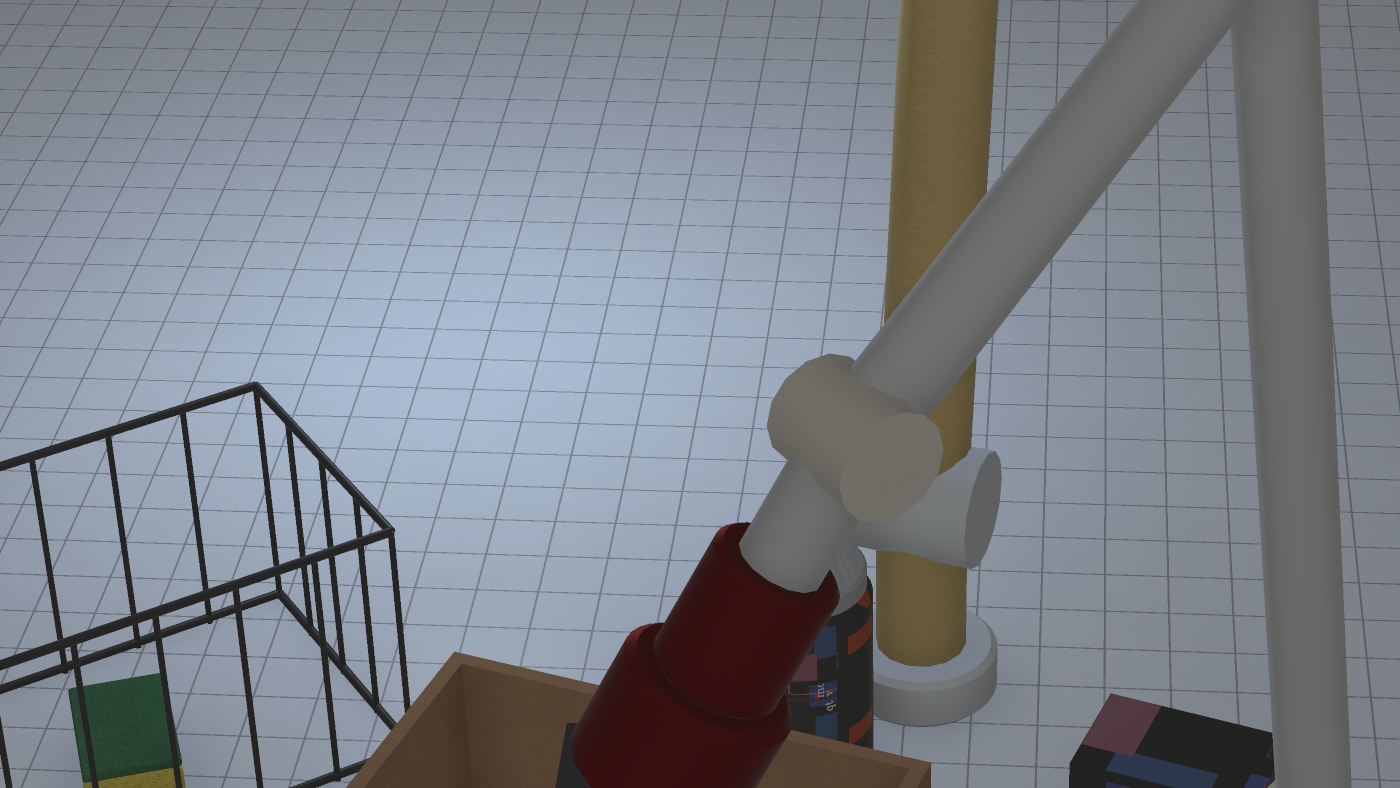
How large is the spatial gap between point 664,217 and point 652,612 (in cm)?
53.5

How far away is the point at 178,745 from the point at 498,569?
29.9cm

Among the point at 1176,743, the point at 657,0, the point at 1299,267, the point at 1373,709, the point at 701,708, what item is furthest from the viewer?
the point at 657,0

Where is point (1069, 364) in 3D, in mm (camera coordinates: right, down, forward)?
(271, -22, 2535)

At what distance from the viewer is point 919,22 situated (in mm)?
1985

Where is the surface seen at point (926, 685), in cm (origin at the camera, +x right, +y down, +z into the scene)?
(14.1, 18.2, 215.6)

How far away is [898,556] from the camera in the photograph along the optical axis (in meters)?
2.13

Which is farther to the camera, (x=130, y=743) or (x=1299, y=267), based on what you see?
(x=130, y=743)

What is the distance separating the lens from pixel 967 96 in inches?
78.74

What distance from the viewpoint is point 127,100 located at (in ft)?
9.65

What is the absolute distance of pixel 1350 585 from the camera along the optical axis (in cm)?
229.0

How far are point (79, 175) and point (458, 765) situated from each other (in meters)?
0.93

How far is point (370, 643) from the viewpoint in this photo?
2174 mm

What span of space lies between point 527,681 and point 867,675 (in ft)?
0.69

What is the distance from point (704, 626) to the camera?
1.50 m

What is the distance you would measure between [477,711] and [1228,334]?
764 millimetres

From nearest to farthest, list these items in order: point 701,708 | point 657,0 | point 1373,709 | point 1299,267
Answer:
point 701,708
point 1299,267
point 1373,709
point 657,0

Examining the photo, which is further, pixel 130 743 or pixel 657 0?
pixel 657 0

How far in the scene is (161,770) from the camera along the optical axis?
210.9 cm

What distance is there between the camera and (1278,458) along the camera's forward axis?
67.25 inches

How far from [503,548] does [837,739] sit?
0.36 m

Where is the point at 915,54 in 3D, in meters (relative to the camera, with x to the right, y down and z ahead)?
(0.124, -0.196, 1.994)

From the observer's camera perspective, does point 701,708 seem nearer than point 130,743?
Yes
